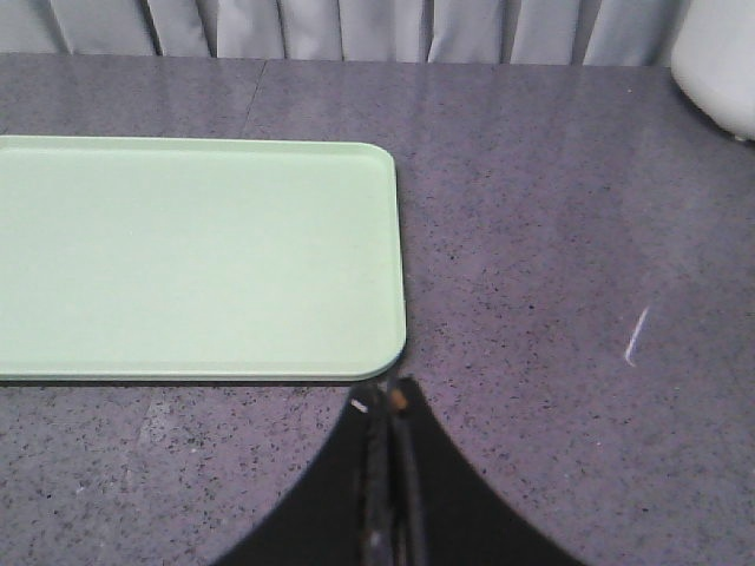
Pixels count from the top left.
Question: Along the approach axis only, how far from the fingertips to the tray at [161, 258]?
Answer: 292 mm.

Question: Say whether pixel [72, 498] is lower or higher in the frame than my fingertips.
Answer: Lower.

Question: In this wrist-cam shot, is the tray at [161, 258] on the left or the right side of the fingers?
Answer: Left.

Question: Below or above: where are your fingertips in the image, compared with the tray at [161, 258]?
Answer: Below.

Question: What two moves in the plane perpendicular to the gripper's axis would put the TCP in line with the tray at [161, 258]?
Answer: Left: 156 mm and down: 67 mm.

